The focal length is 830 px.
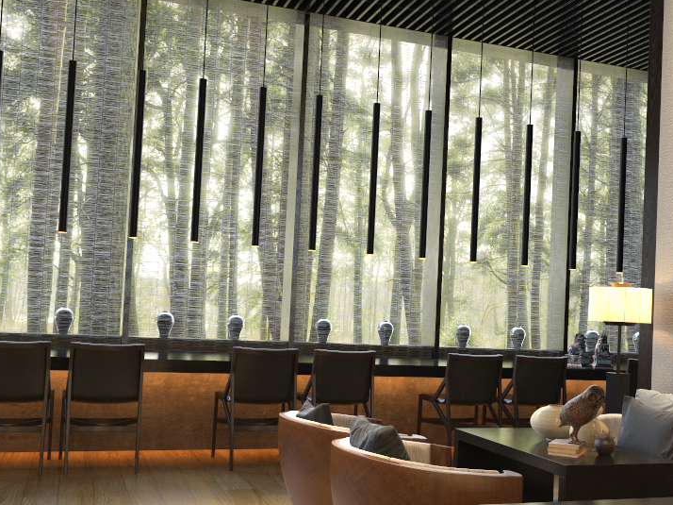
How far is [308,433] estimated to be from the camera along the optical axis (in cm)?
366

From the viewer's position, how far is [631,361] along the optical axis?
6.64m

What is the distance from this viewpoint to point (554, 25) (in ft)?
26.2

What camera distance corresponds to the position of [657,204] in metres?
5.22

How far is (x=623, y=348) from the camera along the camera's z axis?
2413 centimetres

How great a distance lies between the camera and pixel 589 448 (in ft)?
11.9

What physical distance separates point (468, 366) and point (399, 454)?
11.1 ft

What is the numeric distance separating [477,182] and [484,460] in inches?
135

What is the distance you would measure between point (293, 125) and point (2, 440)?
392cm

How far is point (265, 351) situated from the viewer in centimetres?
571

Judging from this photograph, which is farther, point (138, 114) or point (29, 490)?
point (138, 114)

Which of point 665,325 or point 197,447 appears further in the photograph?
point 197,447

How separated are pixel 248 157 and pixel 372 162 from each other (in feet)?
47.6

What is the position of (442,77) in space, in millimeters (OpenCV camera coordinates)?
(1085, -1778, 8539)

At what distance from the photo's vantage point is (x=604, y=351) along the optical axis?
7.26 meters

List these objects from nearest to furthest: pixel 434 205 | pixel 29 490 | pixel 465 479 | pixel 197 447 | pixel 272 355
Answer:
pixel 465 479 < pixel 29 490 < pixel 272 355 < pixel 197 447 < pixel 434 205

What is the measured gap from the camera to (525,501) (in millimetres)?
4299

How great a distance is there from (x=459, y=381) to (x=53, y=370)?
117 inches

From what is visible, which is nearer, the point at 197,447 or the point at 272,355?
the point at 272,355

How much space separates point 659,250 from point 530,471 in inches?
69.3

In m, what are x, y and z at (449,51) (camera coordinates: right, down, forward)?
(1.15, -2.04, 8.50)

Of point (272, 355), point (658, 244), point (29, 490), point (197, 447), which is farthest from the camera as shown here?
point (197, 447)

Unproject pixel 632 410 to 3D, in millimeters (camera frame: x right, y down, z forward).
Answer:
(1595, 847, 4385)
